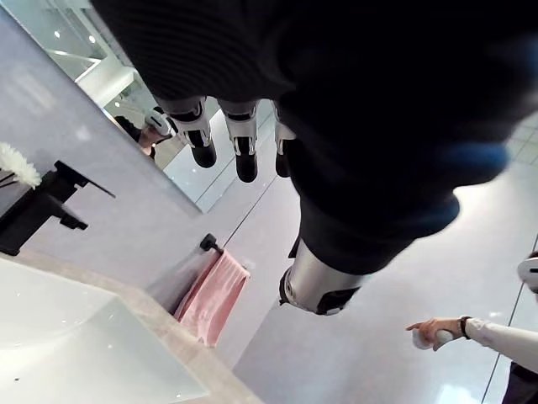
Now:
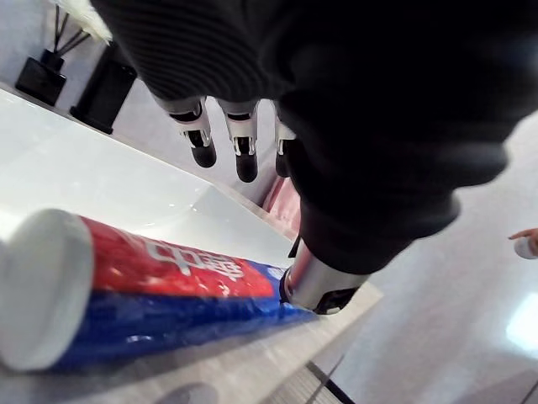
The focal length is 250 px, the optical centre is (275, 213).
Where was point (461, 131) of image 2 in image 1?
on the gripper
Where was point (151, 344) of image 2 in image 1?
out of view
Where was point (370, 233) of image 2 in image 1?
on the gripper
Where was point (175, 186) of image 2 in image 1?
[72, 302]
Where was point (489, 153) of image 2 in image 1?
on the gripper
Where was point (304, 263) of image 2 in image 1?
on the gripper
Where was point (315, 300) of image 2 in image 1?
on the gripper
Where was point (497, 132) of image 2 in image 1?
on the gripper
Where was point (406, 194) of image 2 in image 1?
on the gripper
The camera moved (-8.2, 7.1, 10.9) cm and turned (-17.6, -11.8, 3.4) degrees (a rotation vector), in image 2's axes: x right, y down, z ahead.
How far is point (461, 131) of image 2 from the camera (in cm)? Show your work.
Same point in image 1: it moves with the camera, so can't triangulate
Depth ≈ 4.5 cm
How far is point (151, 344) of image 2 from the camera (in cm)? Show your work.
Same point in image 1: out of view, so can't triangulate
Depth ≈ 8.2 cm
